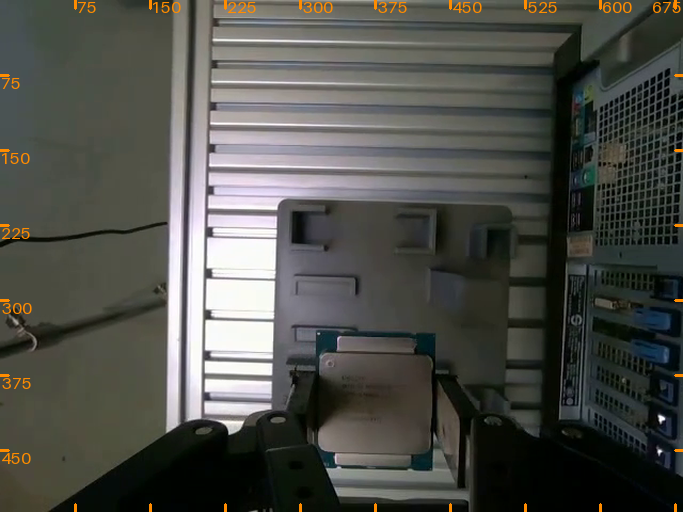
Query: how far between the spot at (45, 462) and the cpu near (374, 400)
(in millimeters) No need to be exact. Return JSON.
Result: {"value_mm": 1566}
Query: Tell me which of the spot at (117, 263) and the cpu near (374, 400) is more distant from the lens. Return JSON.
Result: {"value": "spot at (117, 263)"}
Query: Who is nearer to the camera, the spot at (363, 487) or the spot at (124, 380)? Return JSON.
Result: {"value": "spot at (363, 487)"}
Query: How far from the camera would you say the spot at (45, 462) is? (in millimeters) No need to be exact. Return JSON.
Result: {"value_mm": 1285}
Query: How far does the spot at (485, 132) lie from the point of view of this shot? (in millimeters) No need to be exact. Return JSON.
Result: {"value_mm": 393}
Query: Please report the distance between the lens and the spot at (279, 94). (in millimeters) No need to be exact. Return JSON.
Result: {"value_mm": 397}
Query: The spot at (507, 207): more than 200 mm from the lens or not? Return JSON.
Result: {"value": true}
